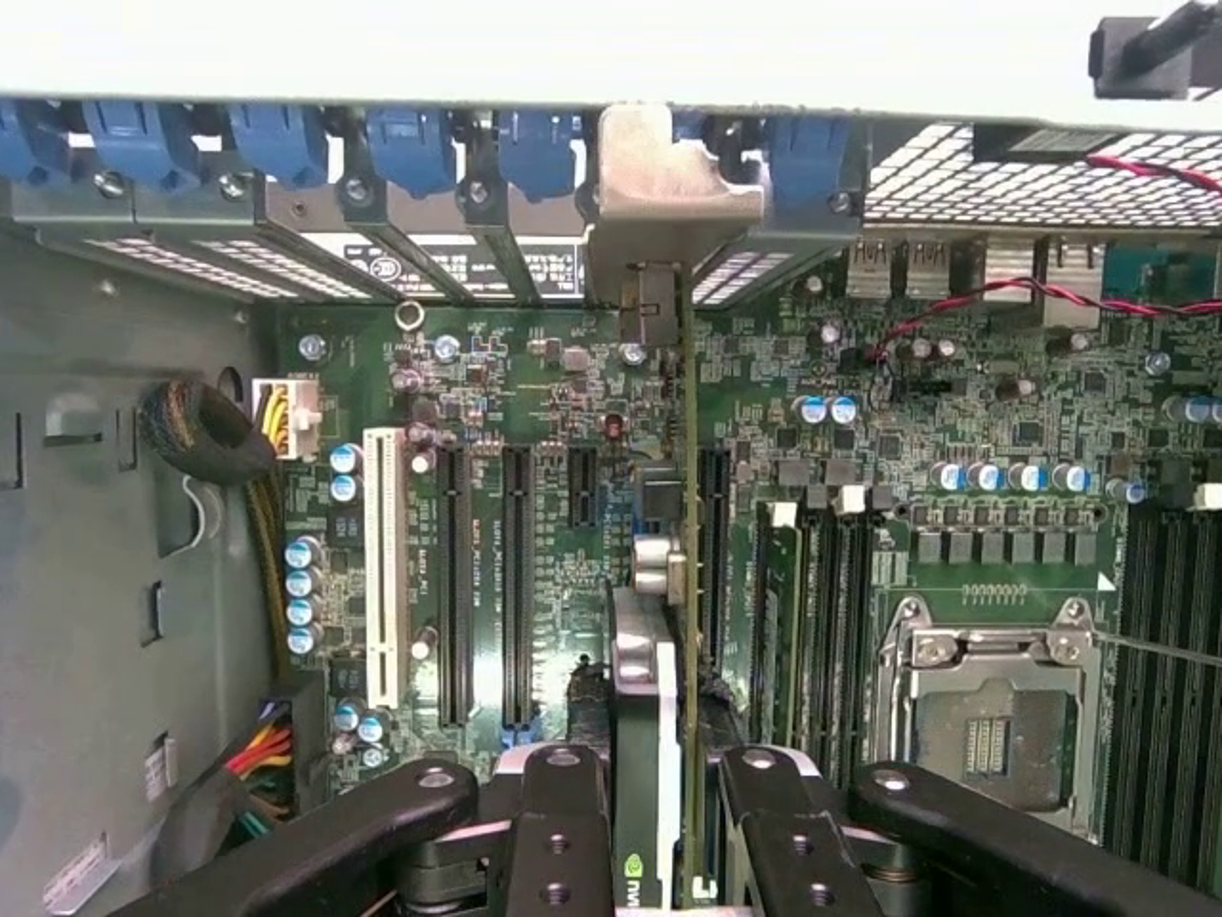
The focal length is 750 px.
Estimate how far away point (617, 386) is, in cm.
23.7
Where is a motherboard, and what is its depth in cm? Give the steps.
Location: (961, 533)
Opposite edges: (289, 513), (1207, 601)
Size in the image = sqrt((1207 - 289)^2 + (601 - 513)^2) = 922 px
Actual size ≈ 30.2 cm
Distance from the camera = focal length * actual size / size in the image = 750 * 30.2 / 922 = 24.6 cm
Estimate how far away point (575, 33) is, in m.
0.084
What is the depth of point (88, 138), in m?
0.120
